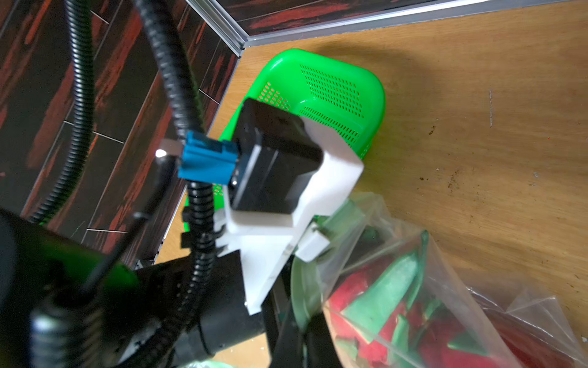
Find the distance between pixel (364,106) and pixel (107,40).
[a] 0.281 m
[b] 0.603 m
[b] 0.603 m
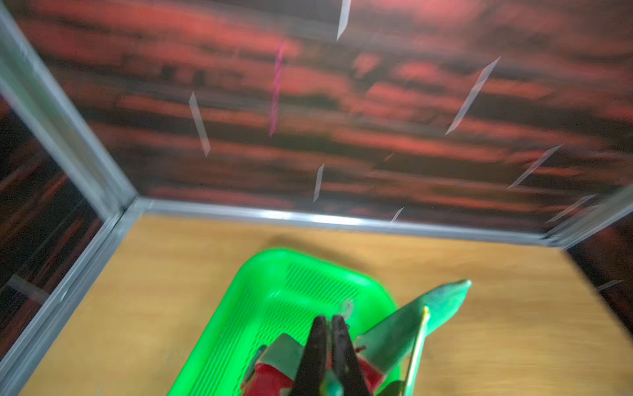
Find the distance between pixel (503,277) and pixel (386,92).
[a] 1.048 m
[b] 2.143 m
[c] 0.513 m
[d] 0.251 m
[c] 0.513 m
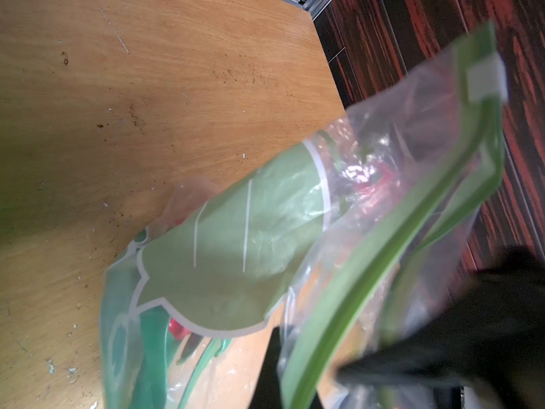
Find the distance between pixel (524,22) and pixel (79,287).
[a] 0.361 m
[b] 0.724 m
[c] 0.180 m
[b] 0.724 m
